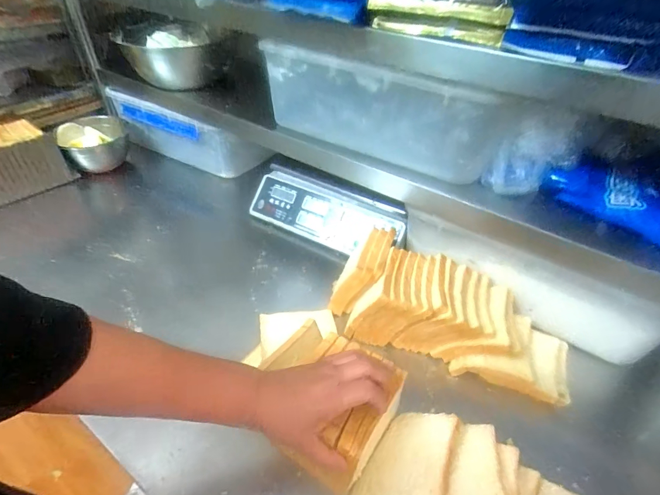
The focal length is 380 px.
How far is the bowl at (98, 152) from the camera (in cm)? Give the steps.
Edge pixels: (56, 142), (128, 142)
True span ≈ 18.1 cm
Apparent span = 128 - 56 = 72 px
Depth = focal length × true span / apparent span = 380 × 18.1 / 72 = 95.5 cm
